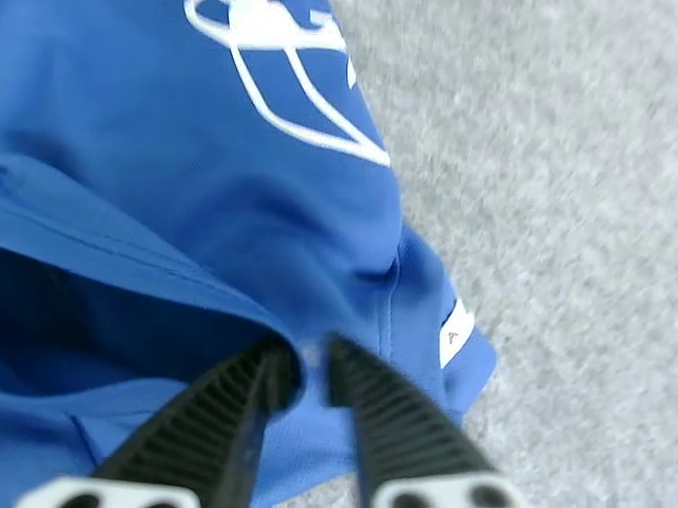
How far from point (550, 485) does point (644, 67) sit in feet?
0.743

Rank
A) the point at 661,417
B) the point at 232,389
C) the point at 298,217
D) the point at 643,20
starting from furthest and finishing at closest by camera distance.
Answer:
1. the point at 643,20
2. the point at 661,417
3. the point at 298,217
4. the point at 232,389

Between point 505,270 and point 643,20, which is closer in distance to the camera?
point 505,270

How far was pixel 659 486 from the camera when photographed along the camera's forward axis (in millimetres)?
227

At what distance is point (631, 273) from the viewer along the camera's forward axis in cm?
24.2

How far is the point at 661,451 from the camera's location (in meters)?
0.231

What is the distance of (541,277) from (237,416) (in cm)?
17.2

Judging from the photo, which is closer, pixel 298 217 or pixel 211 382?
pixel 211 382

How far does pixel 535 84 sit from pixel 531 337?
0.124 metres

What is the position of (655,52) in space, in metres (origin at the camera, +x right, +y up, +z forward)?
(0.184, 0.112, 0.273)

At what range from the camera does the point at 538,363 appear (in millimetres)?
215

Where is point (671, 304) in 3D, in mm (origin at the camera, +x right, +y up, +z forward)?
(175, -29, 248)

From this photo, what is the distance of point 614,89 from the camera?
0.842 feet

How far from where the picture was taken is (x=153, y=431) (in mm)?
89

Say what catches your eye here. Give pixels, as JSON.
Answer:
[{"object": "blue shirt", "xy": [213, 160]}]

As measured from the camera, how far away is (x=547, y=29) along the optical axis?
247mm

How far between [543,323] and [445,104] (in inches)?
4.32

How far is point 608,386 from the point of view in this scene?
0.741ft
